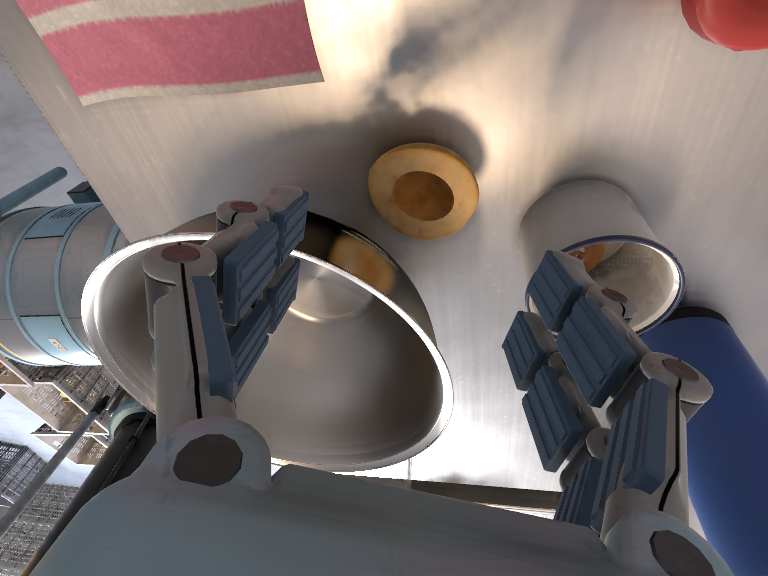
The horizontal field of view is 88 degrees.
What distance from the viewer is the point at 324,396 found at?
1.316ft

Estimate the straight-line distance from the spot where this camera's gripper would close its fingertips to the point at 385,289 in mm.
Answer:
78

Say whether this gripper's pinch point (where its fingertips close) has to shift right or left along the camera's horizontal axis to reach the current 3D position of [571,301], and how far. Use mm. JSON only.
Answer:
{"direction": "right", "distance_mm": 50}

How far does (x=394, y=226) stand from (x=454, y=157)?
6.4 centimetres

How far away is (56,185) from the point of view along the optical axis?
1491mm

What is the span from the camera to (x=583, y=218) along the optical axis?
0.797ft

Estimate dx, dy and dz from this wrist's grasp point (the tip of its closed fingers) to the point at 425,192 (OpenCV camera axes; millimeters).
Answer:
(18, -68, 132)

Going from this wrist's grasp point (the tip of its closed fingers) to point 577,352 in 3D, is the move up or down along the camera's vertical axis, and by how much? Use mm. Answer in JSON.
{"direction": "down", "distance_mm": 18}

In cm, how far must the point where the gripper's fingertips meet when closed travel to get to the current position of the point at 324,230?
10.6

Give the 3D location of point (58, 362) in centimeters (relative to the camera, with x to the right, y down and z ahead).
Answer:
(-82.6, 18.9, 100.9)

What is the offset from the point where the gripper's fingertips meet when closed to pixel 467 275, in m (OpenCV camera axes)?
(0.062, -0.012, 0.200)

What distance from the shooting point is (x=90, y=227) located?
87.8 centimetres

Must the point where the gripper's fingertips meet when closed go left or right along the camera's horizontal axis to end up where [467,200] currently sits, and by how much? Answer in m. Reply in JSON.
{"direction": "right", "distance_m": 0.044}

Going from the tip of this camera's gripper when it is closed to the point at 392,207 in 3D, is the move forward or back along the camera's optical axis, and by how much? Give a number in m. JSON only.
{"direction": "forward", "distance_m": 0.126}

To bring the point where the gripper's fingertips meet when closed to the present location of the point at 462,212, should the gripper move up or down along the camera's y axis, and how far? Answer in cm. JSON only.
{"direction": "up", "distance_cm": 5.2}

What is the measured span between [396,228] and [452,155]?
65 mm

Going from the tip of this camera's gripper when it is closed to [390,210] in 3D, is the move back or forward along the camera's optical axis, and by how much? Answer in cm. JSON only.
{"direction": "forward", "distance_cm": 12.8}

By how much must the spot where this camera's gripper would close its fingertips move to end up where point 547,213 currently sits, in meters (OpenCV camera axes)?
(0.100, -0.051, 0.120)

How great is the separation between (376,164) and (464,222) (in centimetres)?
7.2

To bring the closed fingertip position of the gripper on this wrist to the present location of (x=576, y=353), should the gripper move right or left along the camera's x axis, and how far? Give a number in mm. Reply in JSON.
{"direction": "right", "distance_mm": 45}
